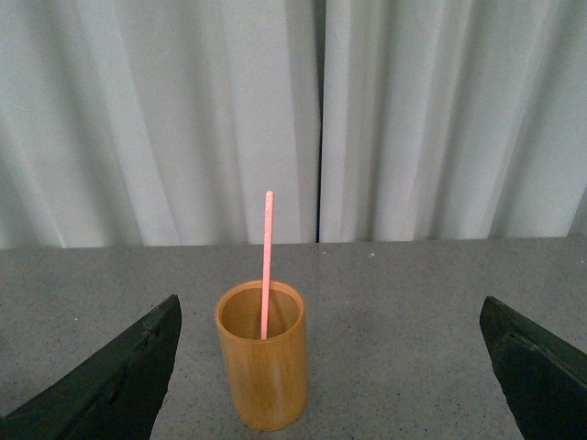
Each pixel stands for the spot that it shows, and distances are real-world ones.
Operator: Can you estimate how far the spot at (318, 308) is from the spot at (217, 72)?
Robot: 377 millimetres.
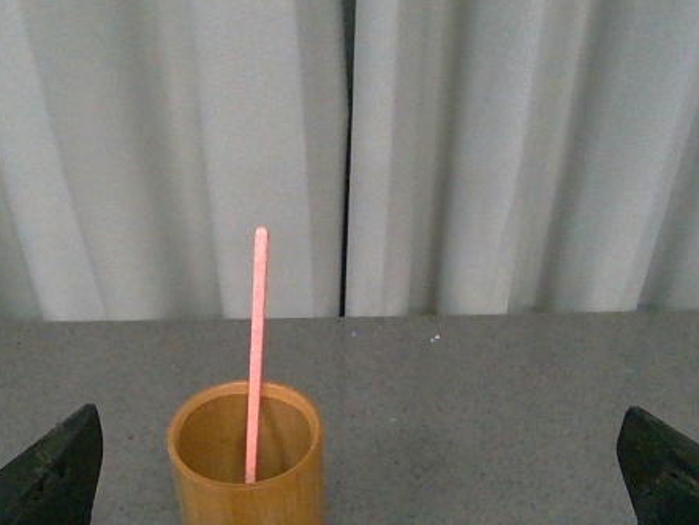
Operator: Can you estimate how far the spot at (318, 470) is from the spot at (497, 127)?
Robot: 383 millimetres.
